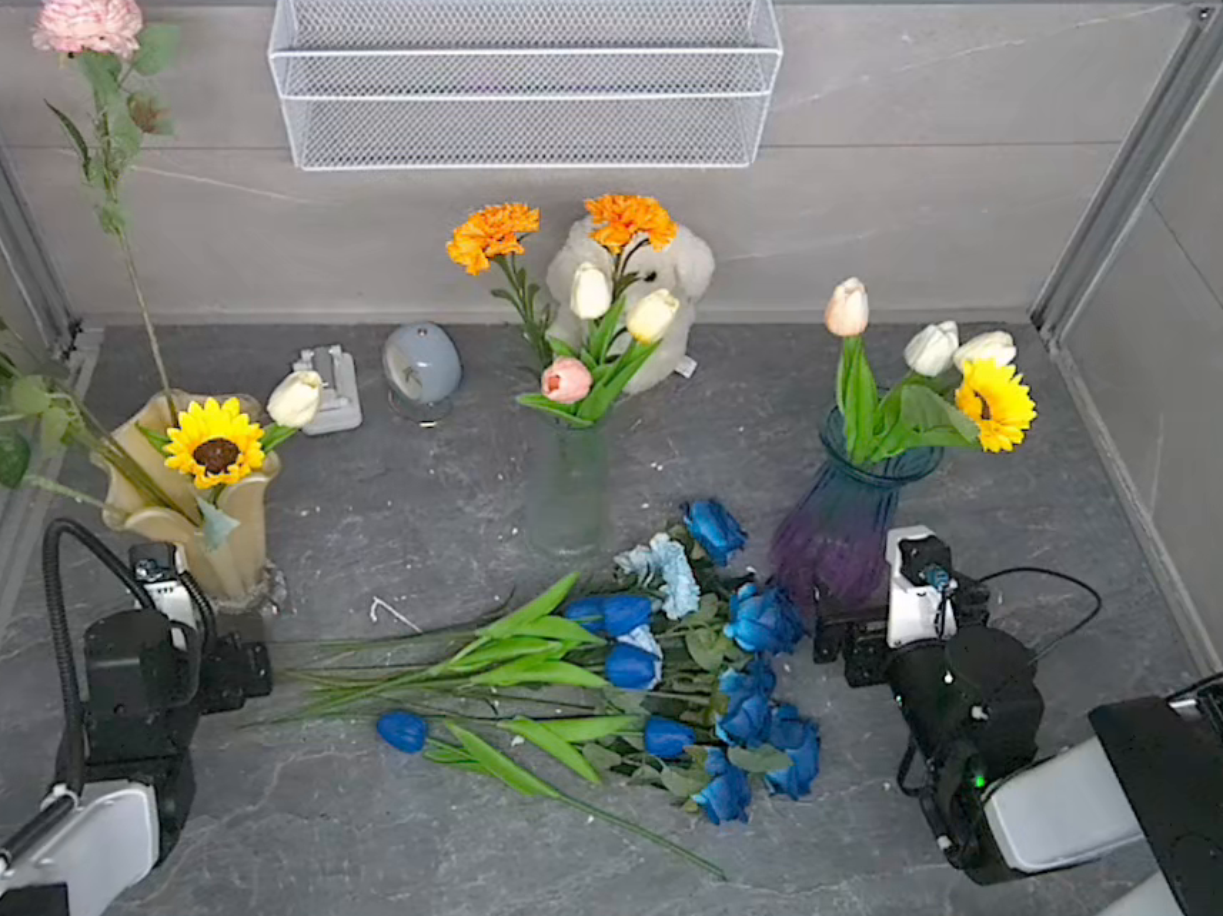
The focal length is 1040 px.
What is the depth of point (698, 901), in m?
0.832
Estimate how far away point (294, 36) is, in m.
0.942
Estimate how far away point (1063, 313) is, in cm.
123.6
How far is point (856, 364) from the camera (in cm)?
85.7
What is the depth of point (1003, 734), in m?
0.698
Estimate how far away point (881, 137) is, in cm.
107.8
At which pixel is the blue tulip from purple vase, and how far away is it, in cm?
(540, 652), 87.8 cm
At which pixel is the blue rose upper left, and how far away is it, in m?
(514, 751), 0.902 m
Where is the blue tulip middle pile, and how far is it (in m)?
(664, 736), 0.865 m
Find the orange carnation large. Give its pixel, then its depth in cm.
(618, 220), 82.9 cm
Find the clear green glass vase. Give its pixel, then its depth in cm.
(571, 464), 94.2 cm
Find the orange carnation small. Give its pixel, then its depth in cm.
(497, 231), 80.9 cm
